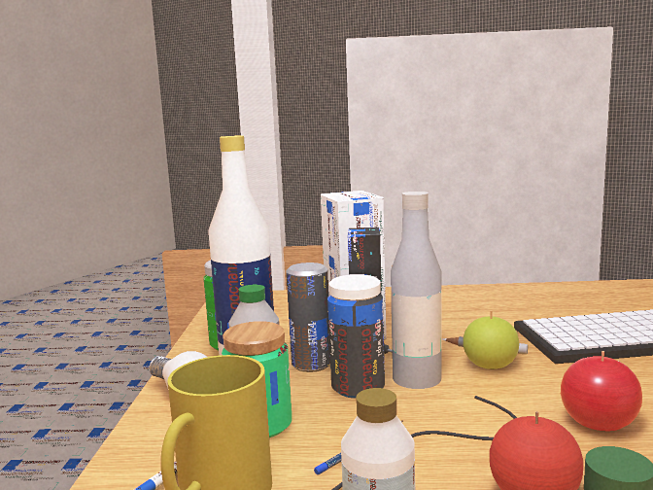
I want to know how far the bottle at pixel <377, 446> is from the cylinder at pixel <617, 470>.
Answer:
Approximately 8.8 inches.
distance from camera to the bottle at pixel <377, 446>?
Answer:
Approximately 17.6 inches.
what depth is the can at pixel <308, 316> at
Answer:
Approximately 30.8 inches.
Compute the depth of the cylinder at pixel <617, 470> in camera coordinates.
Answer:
Approximately 20.5 inches.
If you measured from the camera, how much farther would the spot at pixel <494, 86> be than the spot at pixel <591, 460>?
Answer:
Approximately 56.2 inches.
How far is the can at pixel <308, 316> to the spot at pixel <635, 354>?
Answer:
Approximately 16.8 inches.
